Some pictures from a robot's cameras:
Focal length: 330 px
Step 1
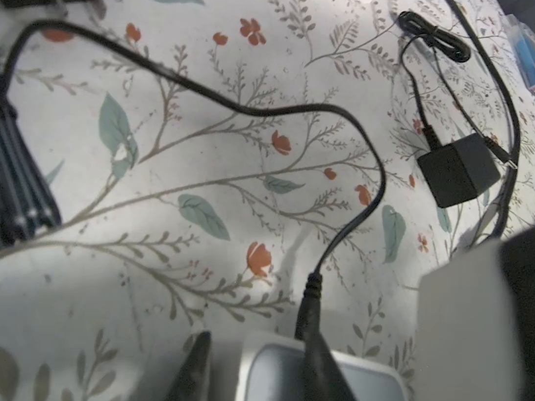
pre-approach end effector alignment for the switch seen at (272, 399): 0.4 cm to the right / 0.3 cm down
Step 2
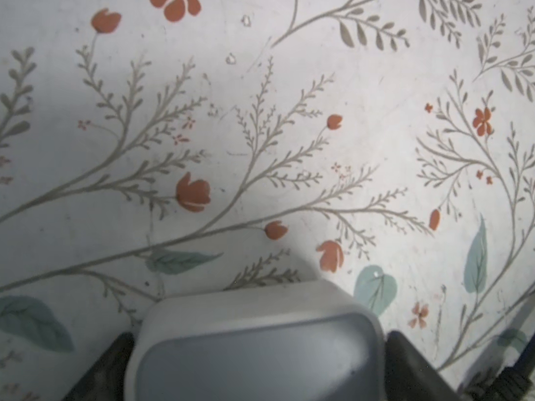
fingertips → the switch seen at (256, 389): 1.4 cm
